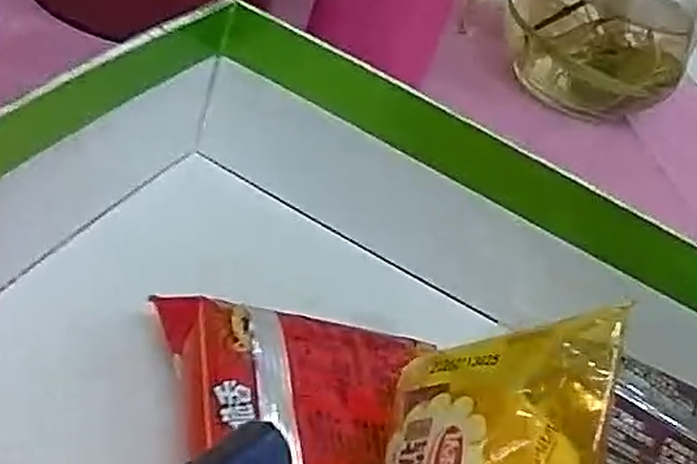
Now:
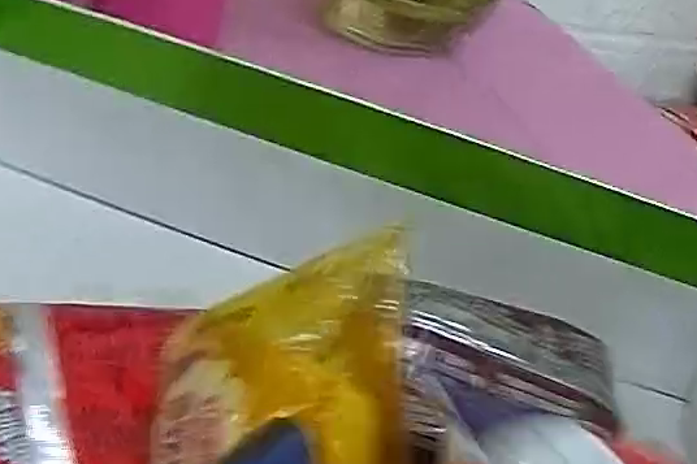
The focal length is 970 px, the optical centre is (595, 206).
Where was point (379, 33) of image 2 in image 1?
[565, 95]
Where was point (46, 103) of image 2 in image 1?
[278, 122]
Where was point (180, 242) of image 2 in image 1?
[380, 268]
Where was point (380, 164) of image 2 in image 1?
[584, 236]
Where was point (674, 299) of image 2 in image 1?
out of view
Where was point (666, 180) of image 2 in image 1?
out of view
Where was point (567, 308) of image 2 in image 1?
out of view
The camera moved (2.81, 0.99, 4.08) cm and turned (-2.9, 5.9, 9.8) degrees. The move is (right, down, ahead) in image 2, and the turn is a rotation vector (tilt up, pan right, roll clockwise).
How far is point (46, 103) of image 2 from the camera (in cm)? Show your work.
Same point in image 1: (278, 122)
Lens distortion: too large to triangulate
Depth by eye ≈ 28.4 cm
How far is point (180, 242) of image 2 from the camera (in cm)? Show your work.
Same point in image 1: (380, 268)
Lens distortion: too large to triangulate
Depth by eye ≈ 30.1 cm
